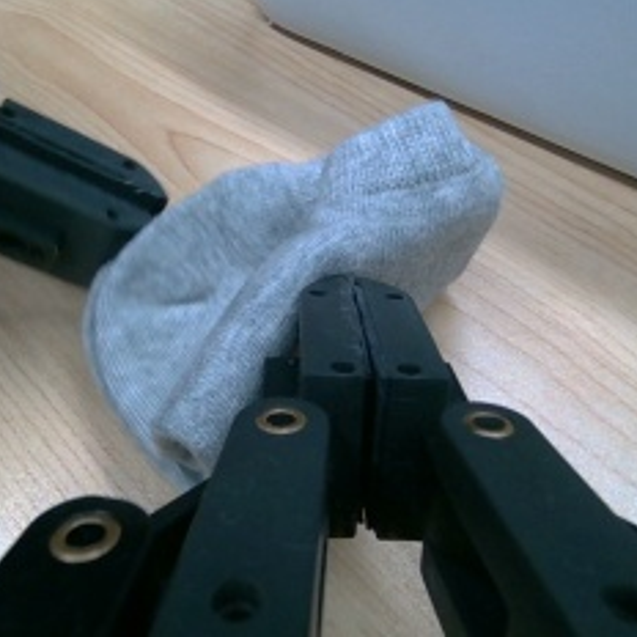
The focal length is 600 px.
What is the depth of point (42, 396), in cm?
13.8
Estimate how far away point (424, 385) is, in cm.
7.1
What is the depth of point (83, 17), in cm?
24.5
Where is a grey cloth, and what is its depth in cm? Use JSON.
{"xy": [377, 212], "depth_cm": 9.3}
